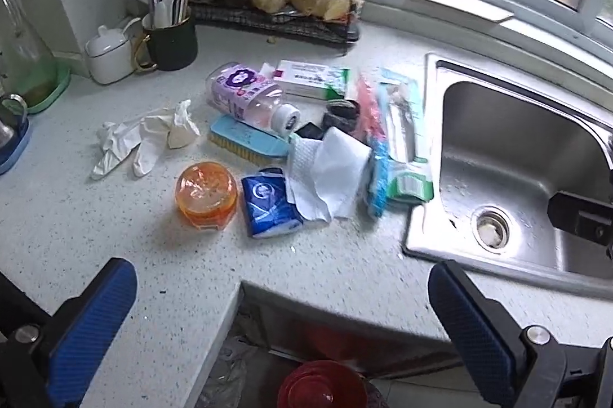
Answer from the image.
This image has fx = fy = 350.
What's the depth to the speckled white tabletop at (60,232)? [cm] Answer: 36.8 cm
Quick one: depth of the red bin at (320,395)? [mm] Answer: 783 mm
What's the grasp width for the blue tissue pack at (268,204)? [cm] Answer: 4.9 cm
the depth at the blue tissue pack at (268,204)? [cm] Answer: 37.7 cm
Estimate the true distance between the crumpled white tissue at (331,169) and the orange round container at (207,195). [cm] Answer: 13.5 cm
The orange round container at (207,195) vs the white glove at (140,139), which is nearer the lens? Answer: the orange round container
